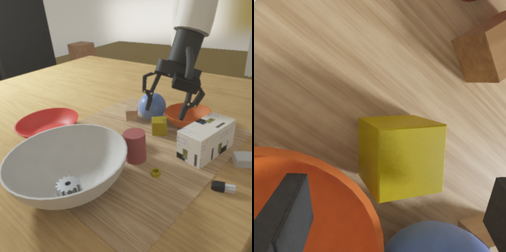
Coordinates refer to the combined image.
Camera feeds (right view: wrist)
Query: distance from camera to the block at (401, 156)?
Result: Somewhere near 9.2 cm.
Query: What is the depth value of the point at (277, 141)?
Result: It's roughly 10.4 cm from the lens.
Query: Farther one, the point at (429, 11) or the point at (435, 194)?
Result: Probably the point at (435, 194).
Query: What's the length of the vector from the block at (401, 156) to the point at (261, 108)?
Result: It comes to 6.6 cm.
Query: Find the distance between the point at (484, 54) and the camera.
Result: Close to 11.1 cm.
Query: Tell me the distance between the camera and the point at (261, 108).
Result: 9.9 cm, roughly.
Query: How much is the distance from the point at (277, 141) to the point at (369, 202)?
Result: 5.2 cm or so.
